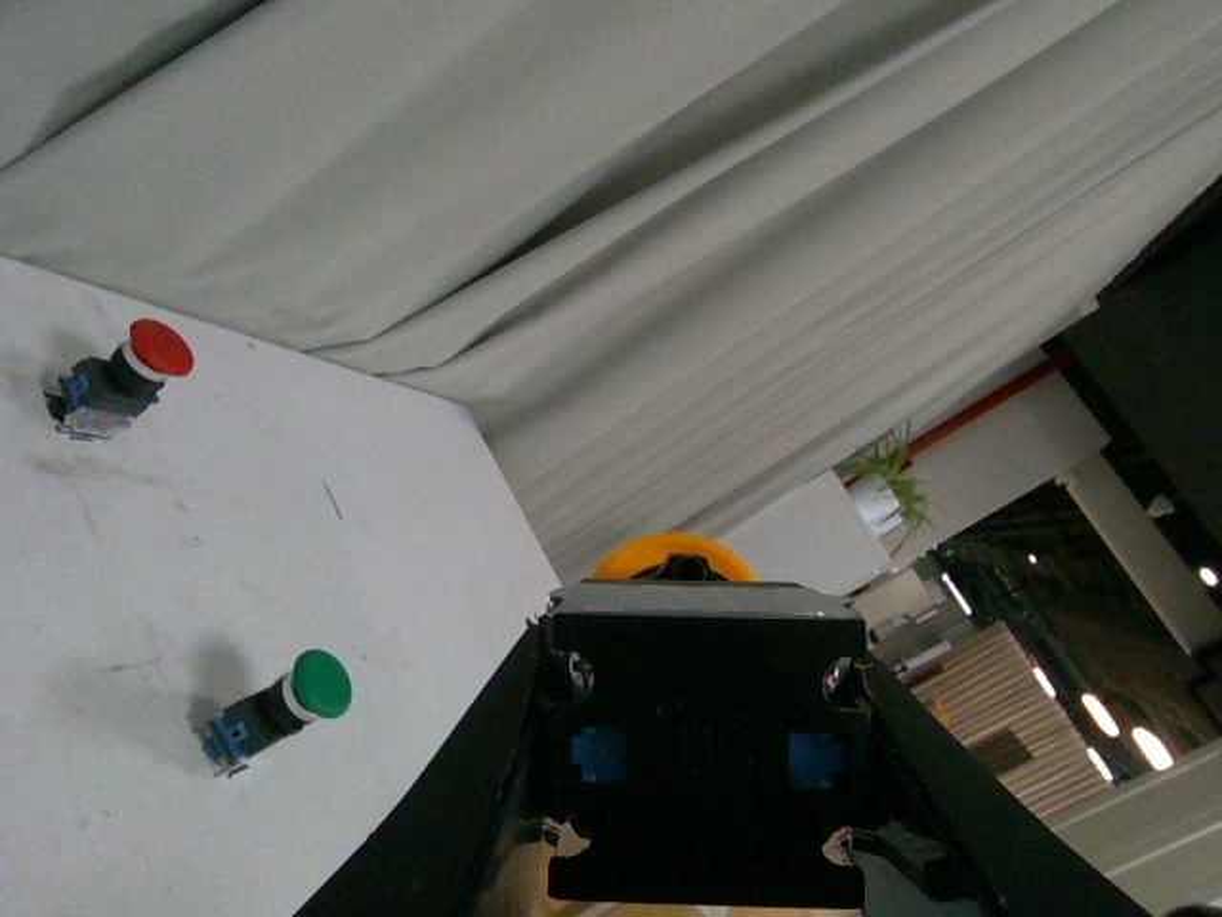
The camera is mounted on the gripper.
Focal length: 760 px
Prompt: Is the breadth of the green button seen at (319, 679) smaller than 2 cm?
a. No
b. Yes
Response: a

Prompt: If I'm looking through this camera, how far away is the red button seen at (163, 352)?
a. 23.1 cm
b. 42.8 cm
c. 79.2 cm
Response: b

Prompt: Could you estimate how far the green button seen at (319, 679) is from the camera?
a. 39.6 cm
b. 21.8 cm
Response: a

